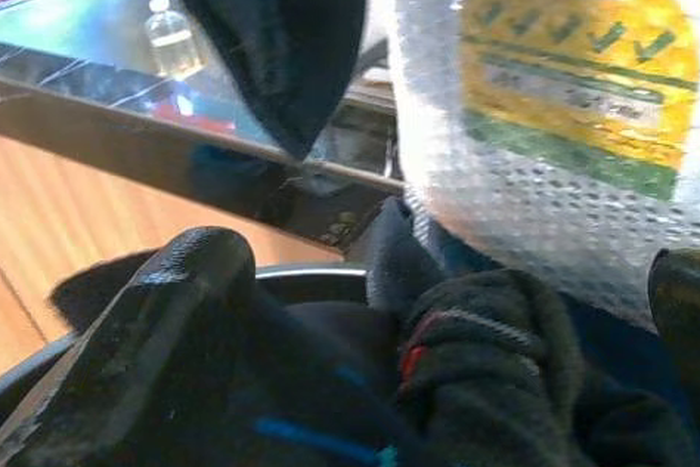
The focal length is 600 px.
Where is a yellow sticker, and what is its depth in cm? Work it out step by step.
Pixel: (579, 58)
Edges: (463, 22), (696, 89)
Apparent size = √((696 − 463)² + (89 − 22)²) = 242 px
True size ≈ 7.8 cm
Distance = focal length × true size / apparent size = 600 × 7.8 / 242 = 19.3 cm
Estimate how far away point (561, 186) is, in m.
0.223
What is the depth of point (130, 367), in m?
0.063
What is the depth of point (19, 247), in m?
0.896
